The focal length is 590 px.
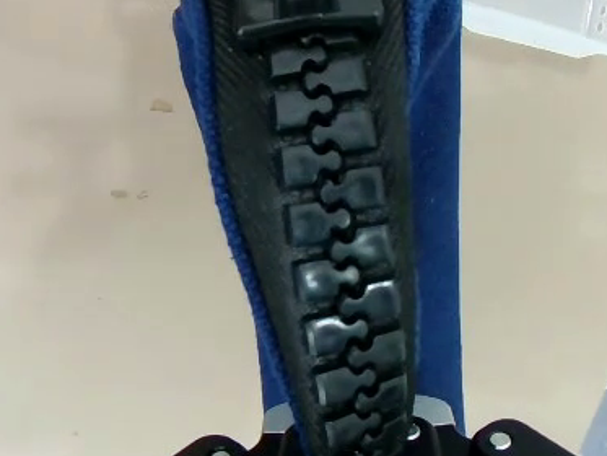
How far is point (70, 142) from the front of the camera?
0.33m

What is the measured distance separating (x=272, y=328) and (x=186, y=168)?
272 mm

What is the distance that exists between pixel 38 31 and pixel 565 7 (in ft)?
1.12

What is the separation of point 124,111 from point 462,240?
0.24 metres

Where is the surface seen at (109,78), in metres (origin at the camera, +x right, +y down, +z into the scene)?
(-0.113, -0.085, 0.322)

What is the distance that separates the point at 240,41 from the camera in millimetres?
84

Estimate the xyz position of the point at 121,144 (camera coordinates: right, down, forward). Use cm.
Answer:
(-10.9, -4.8, 33.6)

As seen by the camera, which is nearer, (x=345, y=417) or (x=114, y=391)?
(x=345, y=417)

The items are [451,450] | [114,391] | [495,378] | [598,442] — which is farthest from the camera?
[598,442]

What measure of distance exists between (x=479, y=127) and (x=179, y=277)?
8.64 inches

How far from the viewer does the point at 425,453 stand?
0.10 meters

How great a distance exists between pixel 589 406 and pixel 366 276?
509 mm

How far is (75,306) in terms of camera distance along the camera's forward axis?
0.36m

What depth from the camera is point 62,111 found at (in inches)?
12.69

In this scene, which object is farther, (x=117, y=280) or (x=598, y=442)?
(x=598, y=442)

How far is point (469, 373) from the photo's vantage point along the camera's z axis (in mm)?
445

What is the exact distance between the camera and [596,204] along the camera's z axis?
417 mm

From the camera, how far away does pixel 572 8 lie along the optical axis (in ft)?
1.17

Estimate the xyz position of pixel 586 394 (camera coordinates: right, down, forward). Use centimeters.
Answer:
(25.8, 15.8, 48.5)

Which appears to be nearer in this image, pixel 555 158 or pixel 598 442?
pixel 555 158

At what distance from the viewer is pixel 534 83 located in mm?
373

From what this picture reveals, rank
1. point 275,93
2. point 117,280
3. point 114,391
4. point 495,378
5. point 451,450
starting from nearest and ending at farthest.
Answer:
point 275,93 < point 451,450 < point 117,280 < point 114,391 < point 495,378

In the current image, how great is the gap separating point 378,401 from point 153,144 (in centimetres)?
28.0
